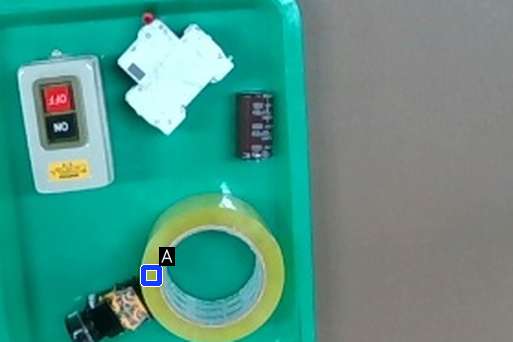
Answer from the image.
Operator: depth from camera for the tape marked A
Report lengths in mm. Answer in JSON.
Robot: {"estimate_mm": 549}
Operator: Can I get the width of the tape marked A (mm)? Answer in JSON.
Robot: {"estimate_mm": 113}
